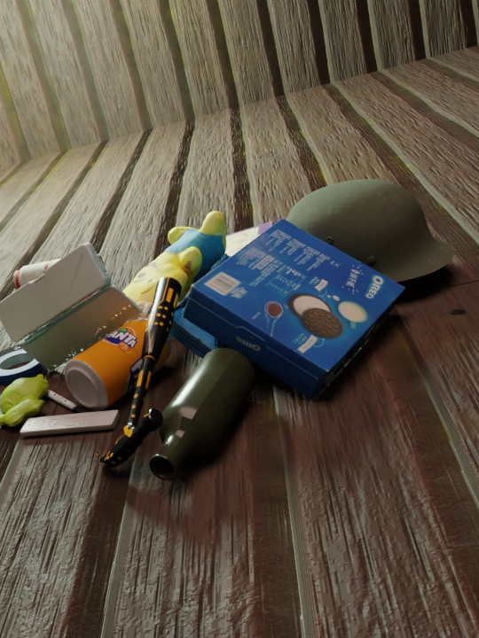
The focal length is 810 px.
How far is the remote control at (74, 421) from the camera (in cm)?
104.6
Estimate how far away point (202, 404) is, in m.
0.88
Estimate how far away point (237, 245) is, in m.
1.39
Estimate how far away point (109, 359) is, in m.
1.06
